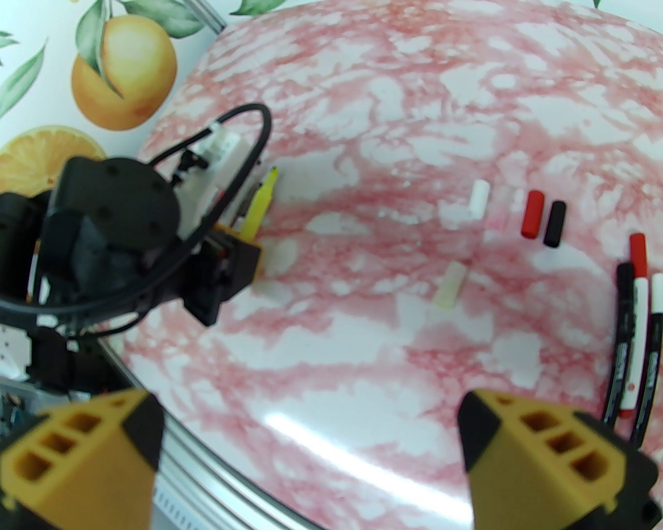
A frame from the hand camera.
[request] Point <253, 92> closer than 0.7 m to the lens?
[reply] yep
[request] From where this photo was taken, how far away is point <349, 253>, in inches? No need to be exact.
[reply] 12 in
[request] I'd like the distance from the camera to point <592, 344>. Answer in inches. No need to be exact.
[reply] 7 in
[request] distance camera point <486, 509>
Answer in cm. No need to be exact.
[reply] 6 cm
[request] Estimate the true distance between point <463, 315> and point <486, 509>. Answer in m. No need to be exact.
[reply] 0.19 m
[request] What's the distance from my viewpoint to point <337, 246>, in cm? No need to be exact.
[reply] 32 cm
